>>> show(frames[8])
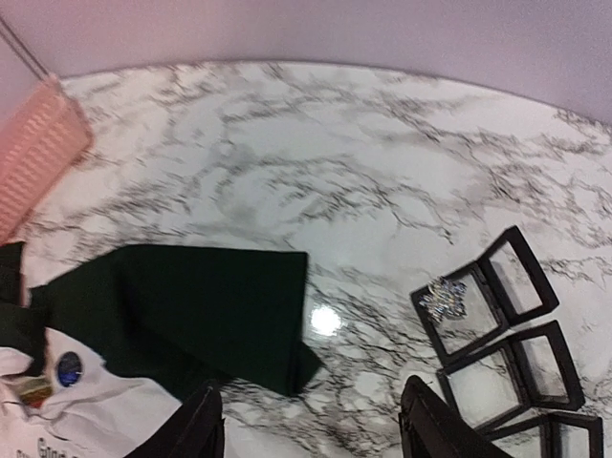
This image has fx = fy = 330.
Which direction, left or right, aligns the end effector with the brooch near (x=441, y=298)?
Right
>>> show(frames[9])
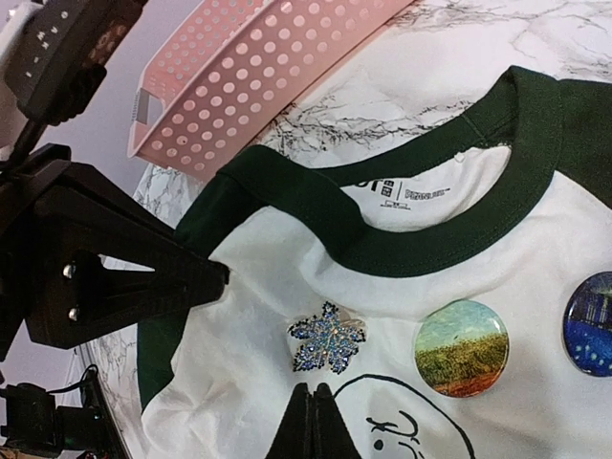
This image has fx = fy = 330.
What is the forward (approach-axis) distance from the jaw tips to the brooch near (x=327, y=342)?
0.063 meters
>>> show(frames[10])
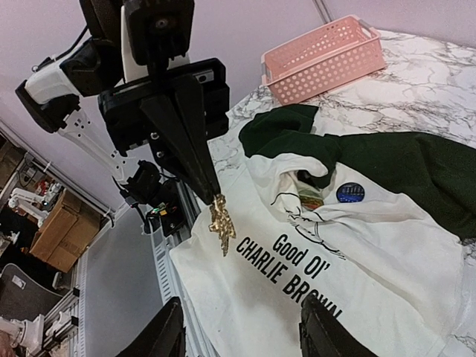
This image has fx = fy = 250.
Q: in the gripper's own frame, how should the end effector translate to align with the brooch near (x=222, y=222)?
0.011 meters left; 0.002 meters up
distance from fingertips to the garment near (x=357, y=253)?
0.249 meters
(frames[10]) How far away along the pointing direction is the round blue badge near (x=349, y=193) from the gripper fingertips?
0.246 meters
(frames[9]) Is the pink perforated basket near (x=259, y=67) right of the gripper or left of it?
Left
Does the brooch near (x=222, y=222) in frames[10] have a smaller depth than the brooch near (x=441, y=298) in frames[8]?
Yes
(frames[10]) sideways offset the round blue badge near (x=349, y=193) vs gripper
0.165 meters right
